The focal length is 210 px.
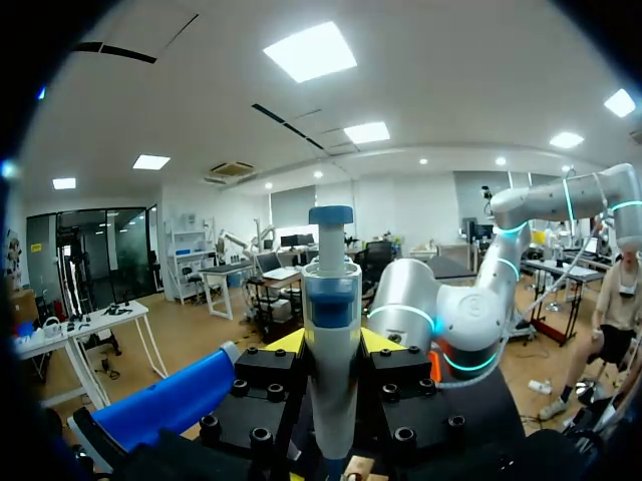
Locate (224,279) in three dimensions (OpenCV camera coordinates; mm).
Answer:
(-1548, 420, 2812)

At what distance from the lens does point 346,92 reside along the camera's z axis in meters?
1.790

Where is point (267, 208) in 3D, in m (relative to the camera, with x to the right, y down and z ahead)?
(-1.997, -1.308, 6.443)

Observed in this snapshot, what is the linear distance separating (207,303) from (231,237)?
6.265 ft

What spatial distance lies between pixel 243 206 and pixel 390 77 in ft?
16.833

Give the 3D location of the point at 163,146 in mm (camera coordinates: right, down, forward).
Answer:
(-2416, -1496, 2080)

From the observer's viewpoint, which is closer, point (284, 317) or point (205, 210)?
point (284, 317)

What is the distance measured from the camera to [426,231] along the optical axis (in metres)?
4.809

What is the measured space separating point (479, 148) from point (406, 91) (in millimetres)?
2095

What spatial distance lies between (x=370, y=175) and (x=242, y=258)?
3.655 meters

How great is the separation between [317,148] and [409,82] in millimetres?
2140

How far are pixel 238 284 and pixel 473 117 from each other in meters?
5.657

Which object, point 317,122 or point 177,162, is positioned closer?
point 317,122

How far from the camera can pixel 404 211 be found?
494.5 cm

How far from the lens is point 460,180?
4.377m

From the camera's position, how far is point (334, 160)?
380.5 centimetres

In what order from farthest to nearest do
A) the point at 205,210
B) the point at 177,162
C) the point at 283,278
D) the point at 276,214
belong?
the point at 276,214 → the point at 205,210 → the point at 177,162 → the point at 283,278

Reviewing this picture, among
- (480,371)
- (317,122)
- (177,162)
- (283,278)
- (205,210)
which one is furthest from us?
(205,210)

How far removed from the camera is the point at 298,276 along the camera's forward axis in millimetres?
2280

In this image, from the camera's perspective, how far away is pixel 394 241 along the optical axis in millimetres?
3982

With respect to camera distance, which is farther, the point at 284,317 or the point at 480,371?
the point at 284,317

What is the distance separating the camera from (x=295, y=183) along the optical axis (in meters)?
5.440

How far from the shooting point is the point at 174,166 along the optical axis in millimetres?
2863
